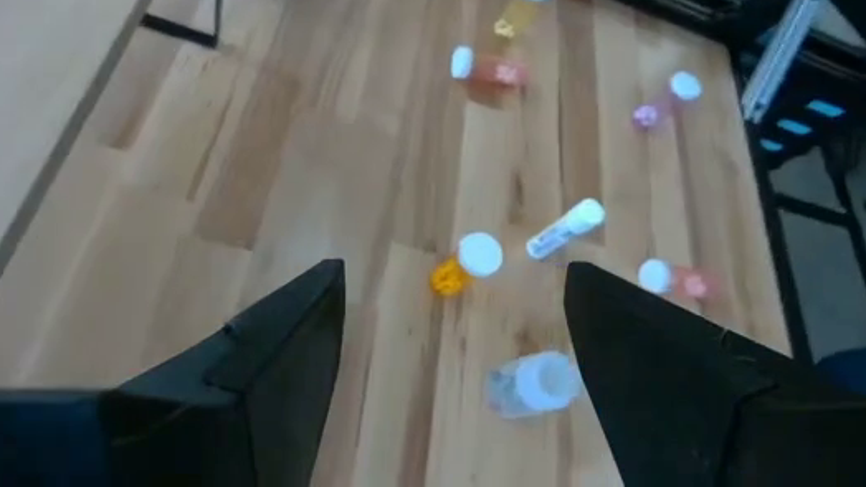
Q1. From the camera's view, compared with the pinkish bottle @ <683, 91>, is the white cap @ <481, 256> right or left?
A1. left

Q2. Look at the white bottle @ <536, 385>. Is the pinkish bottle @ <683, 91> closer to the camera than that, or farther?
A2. farther

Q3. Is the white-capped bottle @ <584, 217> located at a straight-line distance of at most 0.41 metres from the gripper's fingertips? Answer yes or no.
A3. Yes.

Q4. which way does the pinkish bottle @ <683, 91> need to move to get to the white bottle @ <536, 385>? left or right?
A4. left

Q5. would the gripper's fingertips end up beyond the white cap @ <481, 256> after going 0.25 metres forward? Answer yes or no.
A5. Yes.

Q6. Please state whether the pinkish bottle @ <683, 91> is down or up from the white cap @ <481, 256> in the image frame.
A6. up

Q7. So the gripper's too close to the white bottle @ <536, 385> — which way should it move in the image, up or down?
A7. up

